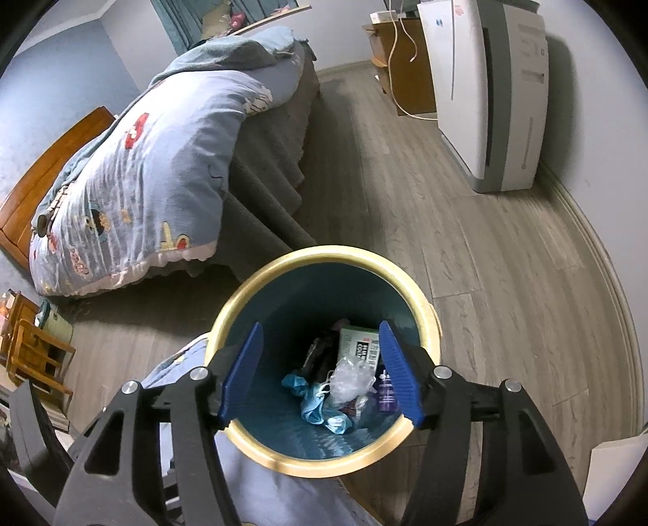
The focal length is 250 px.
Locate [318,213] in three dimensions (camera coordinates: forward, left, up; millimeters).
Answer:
(763, 7, 162)

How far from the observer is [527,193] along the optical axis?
55.3cm

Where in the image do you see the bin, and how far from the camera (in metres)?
(421, 308), 0.226 metres

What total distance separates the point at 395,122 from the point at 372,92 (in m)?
0.622

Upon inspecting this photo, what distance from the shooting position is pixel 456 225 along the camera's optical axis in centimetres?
58.0

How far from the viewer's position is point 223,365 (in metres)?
0.086

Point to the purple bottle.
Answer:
(387, 391)

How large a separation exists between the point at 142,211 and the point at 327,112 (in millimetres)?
1313

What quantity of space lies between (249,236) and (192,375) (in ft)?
1.254

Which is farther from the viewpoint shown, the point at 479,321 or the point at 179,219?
the point at 479,321

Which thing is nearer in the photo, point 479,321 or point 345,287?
point 345,287

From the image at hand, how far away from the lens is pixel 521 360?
1.138ft

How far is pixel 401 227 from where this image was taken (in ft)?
2.077

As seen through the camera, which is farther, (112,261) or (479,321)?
(112,261)

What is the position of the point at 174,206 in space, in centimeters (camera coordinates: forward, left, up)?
(25.4, 17.3, 7.0)

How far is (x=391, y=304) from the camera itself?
0.299m

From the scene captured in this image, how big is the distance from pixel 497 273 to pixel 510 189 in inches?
12.80

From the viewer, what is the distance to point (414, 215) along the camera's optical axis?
0.643 metres

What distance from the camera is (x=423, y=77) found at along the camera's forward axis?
0.815 metres
